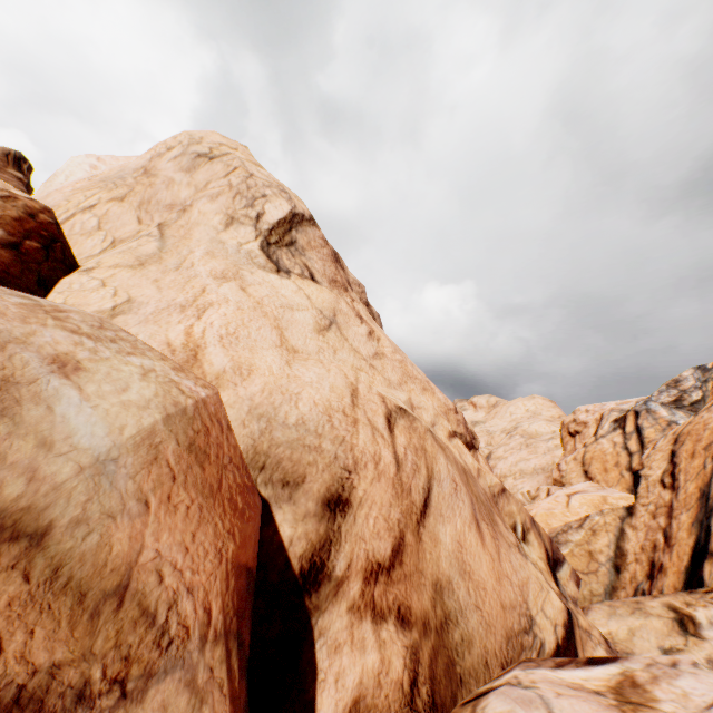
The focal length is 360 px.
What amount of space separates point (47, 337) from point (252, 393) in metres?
2.71

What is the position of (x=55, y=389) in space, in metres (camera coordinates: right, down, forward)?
(-2.04, 0.22, 2.41)

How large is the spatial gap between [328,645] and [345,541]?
99cm

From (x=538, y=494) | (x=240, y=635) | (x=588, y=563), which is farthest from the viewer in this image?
(x=538, y=494)

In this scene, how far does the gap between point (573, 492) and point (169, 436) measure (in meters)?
29.9

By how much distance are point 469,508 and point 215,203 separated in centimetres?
890

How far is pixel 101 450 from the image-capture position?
7.92 ft

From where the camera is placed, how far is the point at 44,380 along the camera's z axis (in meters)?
2.40

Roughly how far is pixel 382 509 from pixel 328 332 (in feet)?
13.2

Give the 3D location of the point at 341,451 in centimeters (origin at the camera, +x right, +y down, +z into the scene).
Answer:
(-21, 136, 508)

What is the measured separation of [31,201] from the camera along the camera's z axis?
20.9 ft

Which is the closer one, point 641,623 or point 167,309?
point 167,309

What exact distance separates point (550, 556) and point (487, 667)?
5.18 m

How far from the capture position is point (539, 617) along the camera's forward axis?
591 centimetres

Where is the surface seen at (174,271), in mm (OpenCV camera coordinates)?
(-3391, -1587, 6637)

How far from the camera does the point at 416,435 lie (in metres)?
6.18

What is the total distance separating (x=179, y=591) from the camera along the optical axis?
2467mm

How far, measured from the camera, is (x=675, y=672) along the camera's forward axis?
13.6ft

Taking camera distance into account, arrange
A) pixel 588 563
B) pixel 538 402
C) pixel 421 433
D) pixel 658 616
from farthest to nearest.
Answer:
pixel 538 402 > pixel 588 563 > pixel 658 616 > pixel 421 433

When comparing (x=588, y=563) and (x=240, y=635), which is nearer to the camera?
(x=240, y=635)

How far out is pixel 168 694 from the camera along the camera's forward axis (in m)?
2.24

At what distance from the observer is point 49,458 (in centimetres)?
228

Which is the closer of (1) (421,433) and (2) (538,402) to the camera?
(1) (421,433)
